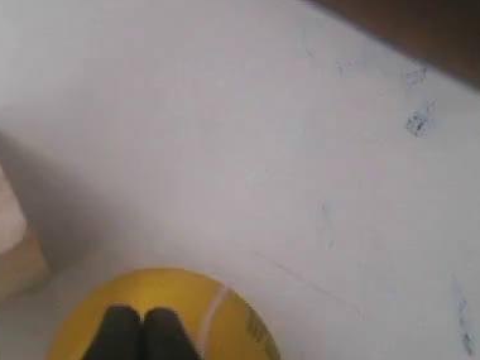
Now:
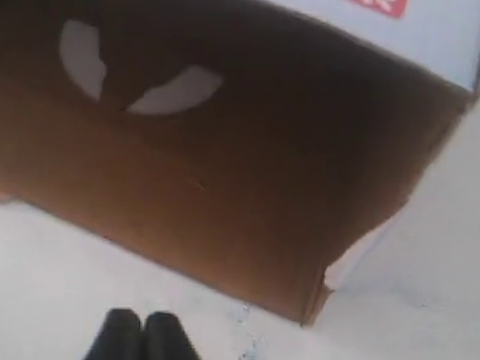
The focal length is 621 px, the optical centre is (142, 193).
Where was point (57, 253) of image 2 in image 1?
out of view
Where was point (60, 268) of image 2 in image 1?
[217, 5]
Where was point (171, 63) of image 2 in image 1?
out of view
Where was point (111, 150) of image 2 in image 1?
out of view
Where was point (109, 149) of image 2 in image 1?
out of view
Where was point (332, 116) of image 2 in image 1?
out of view
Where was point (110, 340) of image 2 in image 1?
on the gripper
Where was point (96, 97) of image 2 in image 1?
out of view
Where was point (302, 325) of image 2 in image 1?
out of view
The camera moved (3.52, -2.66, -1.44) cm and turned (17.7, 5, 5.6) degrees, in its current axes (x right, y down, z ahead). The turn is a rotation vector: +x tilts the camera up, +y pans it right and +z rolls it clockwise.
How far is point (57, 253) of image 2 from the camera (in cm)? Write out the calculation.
Match in image 1: out of view, so can't triangulate
Depth ≈ 24.5 cm
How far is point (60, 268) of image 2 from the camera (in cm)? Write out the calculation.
Match in image 1: (217, 5)
Lens distortion: small
Corrected for the turn = (217, 5) rotated by (-17.7, -5, -5.6) degrees = (151, 199)
Parallax in x = 151 - 60 = 91 px
Pixels from centre = 151 - 142 = 9 px
Depth = (focal length × move right - pixels from centre × move ahead) / parallax = (621 × 3.52 - 9 × (-1.44)) / 91 = (2185.92 - (-12.96)) / 91 = 2198.88 / 91 = 24.2 cm
